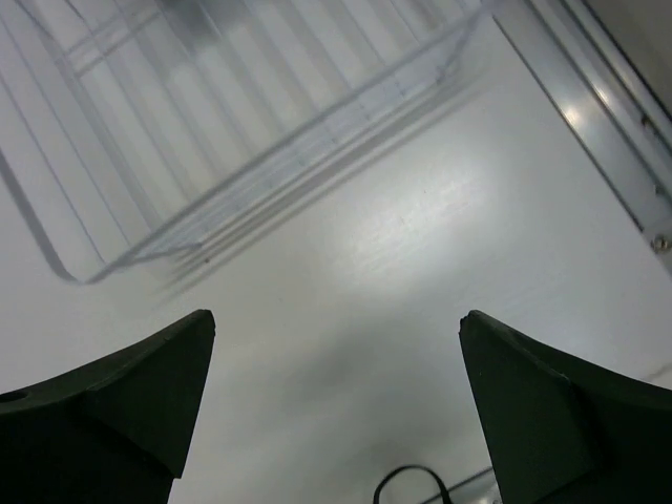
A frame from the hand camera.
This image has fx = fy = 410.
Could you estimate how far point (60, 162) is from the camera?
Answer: About 36.0 cm.
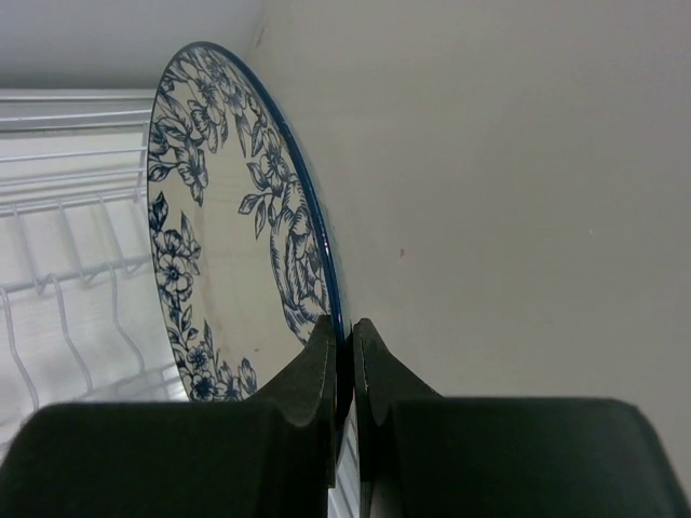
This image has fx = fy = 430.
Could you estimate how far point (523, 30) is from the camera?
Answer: About 23.5 cm.
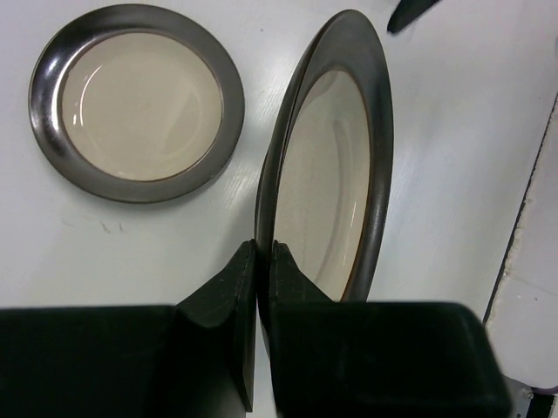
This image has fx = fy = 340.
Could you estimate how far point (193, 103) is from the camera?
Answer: About 40.2 cm.
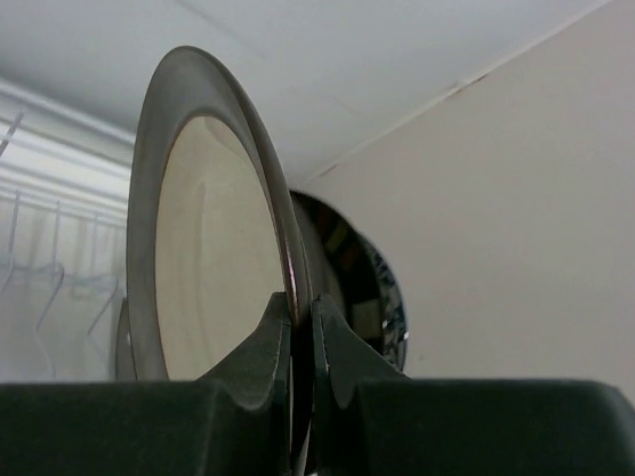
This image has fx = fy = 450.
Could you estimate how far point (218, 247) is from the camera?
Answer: About 22.2 cm.
